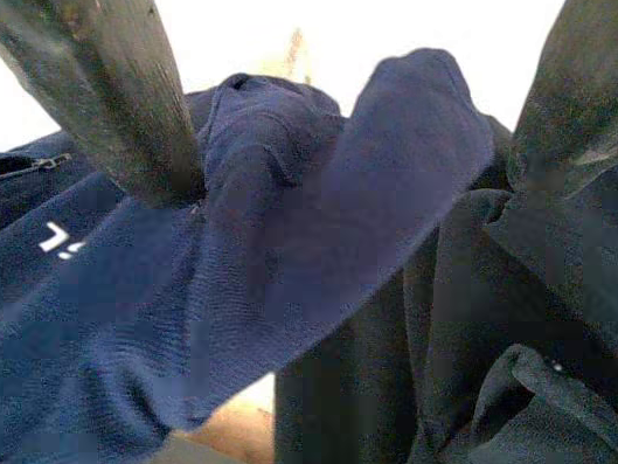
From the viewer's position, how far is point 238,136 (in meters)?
0.101

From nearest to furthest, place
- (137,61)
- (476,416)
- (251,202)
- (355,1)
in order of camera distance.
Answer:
(137,61) → (251,202) → (476,416) → (355,1)

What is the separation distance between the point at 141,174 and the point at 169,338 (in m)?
0.026

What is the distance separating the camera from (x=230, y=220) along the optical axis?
8.2 cm

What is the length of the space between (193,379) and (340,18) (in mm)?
657

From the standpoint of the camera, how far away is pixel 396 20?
2.098 feet

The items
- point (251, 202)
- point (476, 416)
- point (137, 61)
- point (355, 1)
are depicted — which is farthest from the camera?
point (355, 1)

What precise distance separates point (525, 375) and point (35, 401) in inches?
3.76

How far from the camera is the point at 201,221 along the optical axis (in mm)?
84

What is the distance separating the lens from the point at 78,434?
7.5 cm

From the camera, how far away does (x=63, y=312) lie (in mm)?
84

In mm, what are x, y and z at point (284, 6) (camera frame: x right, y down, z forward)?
(-33, -311, 643)

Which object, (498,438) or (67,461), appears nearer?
(67,461)

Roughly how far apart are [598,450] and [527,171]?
0.200 feet

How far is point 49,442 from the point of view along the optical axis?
75 mm

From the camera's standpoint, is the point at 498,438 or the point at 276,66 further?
the point at 276,66

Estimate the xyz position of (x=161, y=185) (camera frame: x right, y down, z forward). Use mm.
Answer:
(-25, -8, 79)

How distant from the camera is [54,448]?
74mm

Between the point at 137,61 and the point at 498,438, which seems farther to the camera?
the point at 498,438

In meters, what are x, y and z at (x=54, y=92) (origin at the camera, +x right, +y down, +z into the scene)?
(-0.033, -0.018, 0.061)

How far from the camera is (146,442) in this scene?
80 mm

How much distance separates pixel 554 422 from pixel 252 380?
0.070m

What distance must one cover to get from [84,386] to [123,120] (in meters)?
0.043
